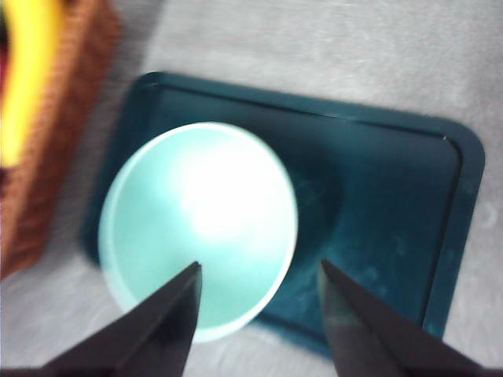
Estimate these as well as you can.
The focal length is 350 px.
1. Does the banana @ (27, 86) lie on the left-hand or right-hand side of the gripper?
left
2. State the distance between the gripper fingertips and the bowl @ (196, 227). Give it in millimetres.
145
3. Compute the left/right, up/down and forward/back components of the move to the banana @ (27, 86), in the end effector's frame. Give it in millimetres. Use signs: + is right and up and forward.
-177, 46, 178
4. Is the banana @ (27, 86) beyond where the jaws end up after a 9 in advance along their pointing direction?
No
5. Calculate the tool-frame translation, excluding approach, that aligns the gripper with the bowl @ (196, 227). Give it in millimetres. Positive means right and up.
-46, -50
